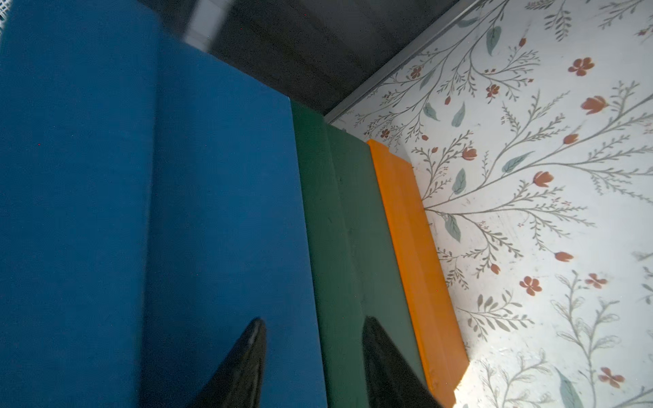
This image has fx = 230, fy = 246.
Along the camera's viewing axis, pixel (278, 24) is 0.333 metres out.
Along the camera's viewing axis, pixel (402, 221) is 0.251 metres out.
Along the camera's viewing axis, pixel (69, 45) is 0.081 metres out.
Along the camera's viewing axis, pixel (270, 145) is 0.145 metres out.
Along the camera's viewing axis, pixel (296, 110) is 0.175 metres out.
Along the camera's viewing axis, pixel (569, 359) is 0.217 metres out.
